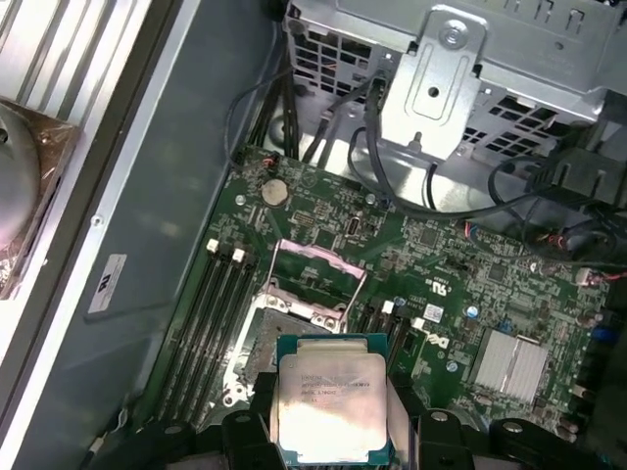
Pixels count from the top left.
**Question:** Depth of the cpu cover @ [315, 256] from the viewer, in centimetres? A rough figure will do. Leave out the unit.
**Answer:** 30

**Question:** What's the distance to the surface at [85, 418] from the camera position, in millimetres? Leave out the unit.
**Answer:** 224

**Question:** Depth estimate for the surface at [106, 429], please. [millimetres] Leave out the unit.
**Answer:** 261

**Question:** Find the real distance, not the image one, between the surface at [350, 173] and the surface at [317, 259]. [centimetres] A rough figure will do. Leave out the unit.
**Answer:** 8

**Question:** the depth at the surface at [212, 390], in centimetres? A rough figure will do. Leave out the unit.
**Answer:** 29

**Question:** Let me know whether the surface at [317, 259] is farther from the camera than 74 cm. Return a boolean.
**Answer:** false

